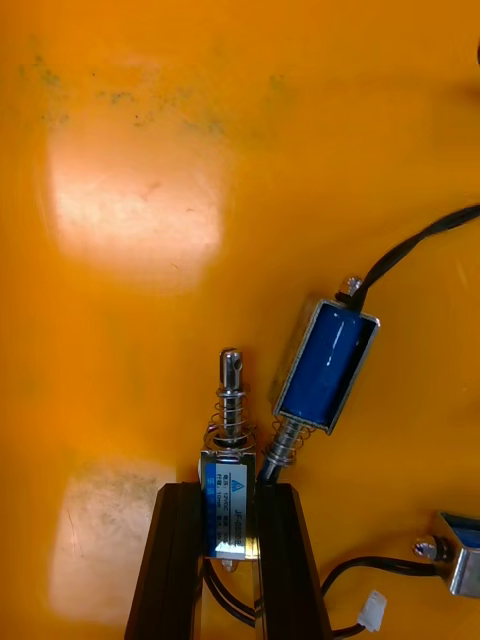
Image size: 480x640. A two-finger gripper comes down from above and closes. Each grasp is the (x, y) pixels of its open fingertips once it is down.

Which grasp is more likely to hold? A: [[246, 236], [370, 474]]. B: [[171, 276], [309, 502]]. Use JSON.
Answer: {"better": "A", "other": "slips"}

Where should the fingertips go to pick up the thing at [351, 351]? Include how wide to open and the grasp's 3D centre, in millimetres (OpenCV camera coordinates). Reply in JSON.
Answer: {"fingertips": [[238, 348], [379, 396]], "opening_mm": 39, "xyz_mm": [20, 16, 101]}

